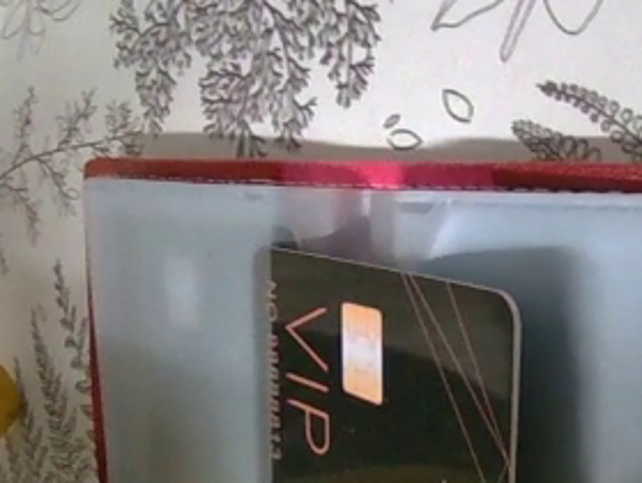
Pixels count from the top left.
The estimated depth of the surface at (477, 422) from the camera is 92 mm.
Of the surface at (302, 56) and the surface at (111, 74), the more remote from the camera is the surface at (111, 74).
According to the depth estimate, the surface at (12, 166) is 232 mm from the camera.
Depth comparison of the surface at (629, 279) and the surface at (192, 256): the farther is the surface at (192, 256).
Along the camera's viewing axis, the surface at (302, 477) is 118 mm out.
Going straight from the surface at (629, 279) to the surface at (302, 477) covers 57 mm.
